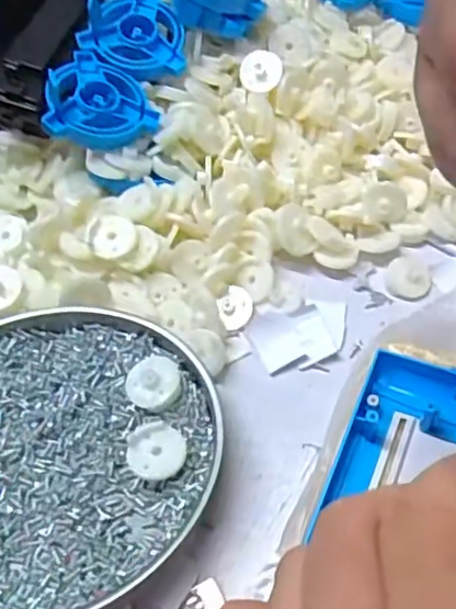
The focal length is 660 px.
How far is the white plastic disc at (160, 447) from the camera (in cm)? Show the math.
Opposite edges: (125, 452), (187, 452)
True span ≈ 2.5 cm
Span in pixels = 187 − 125 = 62 px
Distance = focal length × true span ÷ span in pixels = 660 × 2.5 ÷ 62 = 26.6 cm
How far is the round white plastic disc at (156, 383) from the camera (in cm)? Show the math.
Opposite edges: (153, 354), (153, 412)
True span ≈ 2.5 cm
Span in pixels = 412 − 354 = 58 px
Distance = focal length × true span ÷ span in pixels = 660 × 2.5 ÷ 58 = 28.4 cm
